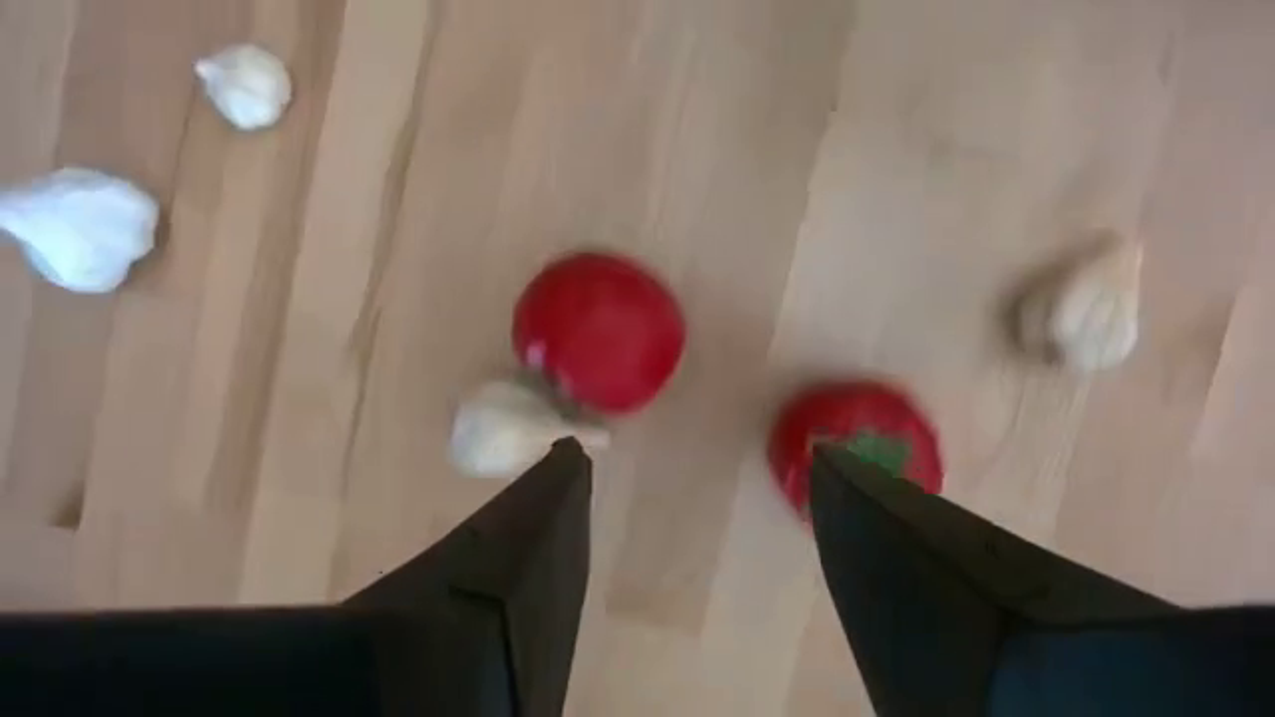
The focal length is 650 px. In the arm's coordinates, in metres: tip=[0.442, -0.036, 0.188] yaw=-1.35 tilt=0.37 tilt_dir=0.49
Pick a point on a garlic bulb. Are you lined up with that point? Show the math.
Garlic bulb: pixel (82, 218)
Where the gripper would land: (708, 403)
Gap right in the image ≈ -0.278 m
Gap up in the image ≈ 0.083 m
Image right, in the arm's axes = (cos(yaw), sin(yaw)) = (cos(-1.35), sin(-1.35)) = (0.219, -0.976)
Image up, in the arm's axes = (-sin(yaw), cos(yaw)) = (0.976, 0.219)
Move = gap right × image right + gap up × image up = -0.278 × (0.219, -0.976) + 0.083 × (0.976, 0.219) = (0.020, 0.290) m
New position = tip + move = (0.442, -0.036) + (0.020, 0.290) = (0.462, 0.254) m
Length of the move = √(0.020² + 0.290²) = 0.291 m
Lined up (within 0.02 m)? 0.291 ≥ 0.02, so no
